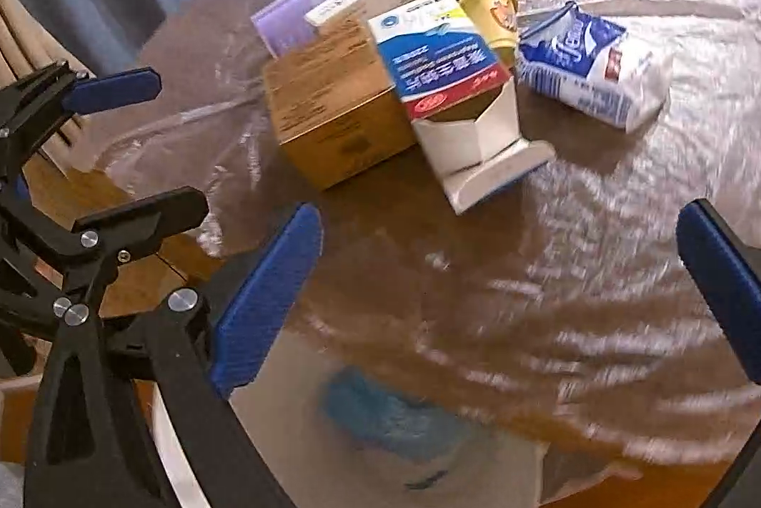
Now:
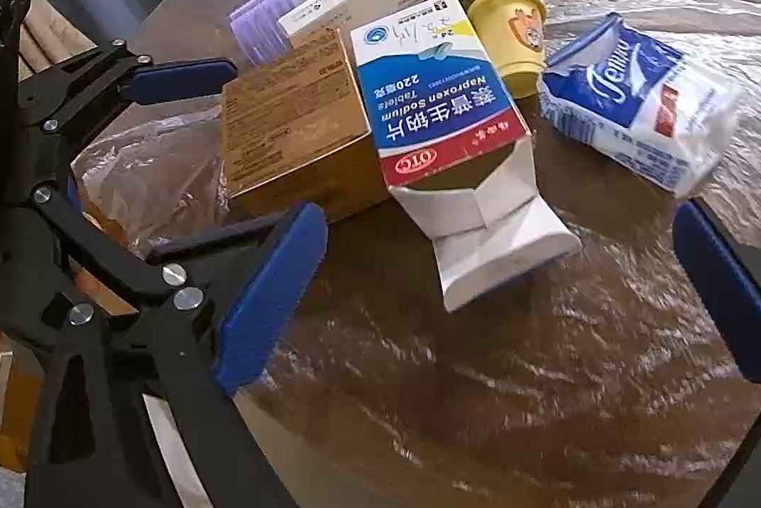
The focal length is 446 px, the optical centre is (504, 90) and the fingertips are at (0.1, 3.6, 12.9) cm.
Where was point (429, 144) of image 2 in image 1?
[440, 90]
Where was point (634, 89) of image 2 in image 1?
[587, 51]
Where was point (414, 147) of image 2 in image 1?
[428, 93]
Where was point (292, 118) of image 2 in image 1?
[329, 82]
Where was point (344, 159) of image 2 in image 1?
[373, 108]
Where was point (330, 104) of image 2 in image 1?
[359, 70]
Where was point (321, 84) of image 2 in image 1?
[349, 57]
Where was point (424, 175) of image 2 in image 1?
[437, 111]
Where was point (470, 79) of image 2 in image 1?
[466, 46]
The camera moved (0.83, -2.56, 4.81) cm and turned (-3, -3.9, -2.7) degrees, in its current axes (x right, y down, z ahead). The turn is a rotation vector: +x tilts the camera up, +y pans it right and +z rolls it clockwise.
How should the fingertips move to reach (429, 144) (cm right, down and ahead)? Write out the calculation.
Match in image 1: (440, 90)
Lens distortion: small
Without the rotation = (440, 90) rotated by (3, 3.9, 2.7) degrees = (471, 64)
Disparity in y = 64 − 144 = -80 px
Pixels from centre = 64 − 90 = -26 px
Depth = (focal length × move down − pixels from centre × move ahead) / disparity = (446 × (-2.56) − (-26) × 4.81) / (-80) = (-1141.76 − (-125.06)) / (-80) = -1016.7 / (-80) = 12.7 cm
Right of the camera = (x − centre x) × depth / focal length = (429 − 504) × 12.7 / 446 = -2.1 cm
Down from the camera = (y − centre y) × depth / focal length = (144 − 90) × 12.7 / 446 = 1.5 cm
From the fingertips = (right, down, depth) − fingertips = (-2.1, 1.5, 12.7) − (0.1, 3.6, 12.9) = (-2.2, -2.1, -0.2) cm
Is that point where the fingertips would close? no
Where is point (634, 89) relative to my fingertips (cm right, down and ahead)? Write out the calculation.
Match in image 1: (587, 51)
Lens distortion: small
Without the rotation = (587, 51) rotated by (3, 3.9, 2.7) degrees = (622, 31)
Disparity in y = 31 − 89 = -58 px
Pixels from centre = 31 − 90 = -59 px
Depth = (focal length × move down − pixels from centre × move ahead) / disparity = (446 × (-2.56) − (-59) × 4.81) / (-58) = (-1141.76 − (-283.79)) / (-58) = -857.97 / (-58) = 14.8 cm
Right of the camera = (x − centre x) × depth / focal length = (634 − 504) × 14.8 / 446 = 4.3 cm
Down from the camera = (y − centre y) × depth / focal length = (89 − 90) × 14.8 / 446 = 0.0 cm
From the fingertips = (right, down, depth) − fingertips = (4.3, 0.0, 14.8) − (0.1, 3.6, 12.9) = (4.2, -3.6, 1.9) cm
Is that point where the fingertips would close? no
